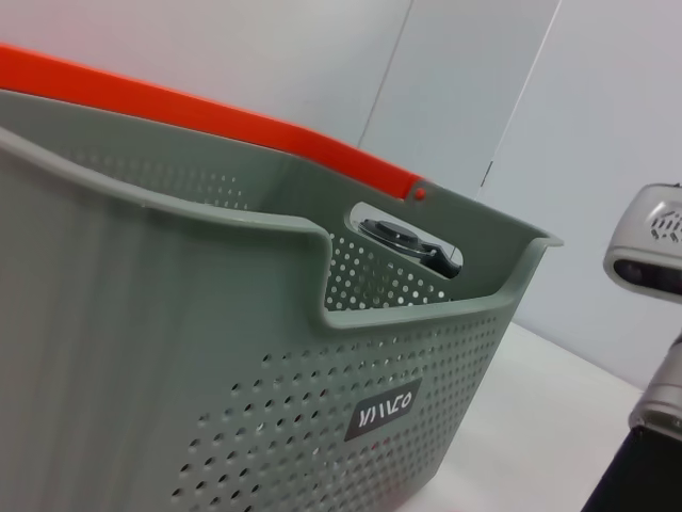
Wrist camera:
How far is the point at (258, 160) from where the picture was taken in inches? Round it. Answer: Roughly 21in from the viewpoint.
Which would the camera see as farther away: the point at (67, 52) or the point at (139, 433)? Answer: I'd go with the point at (67, 52).
Measure how far the point at (350, 393) and the point at (237, 325) are from each other. Report lengths in inches. Round it. Answer: About 4in, straight-line.
distance from camera to the point at (392, 470) in inches? Round it. Answer: Close to 14in.
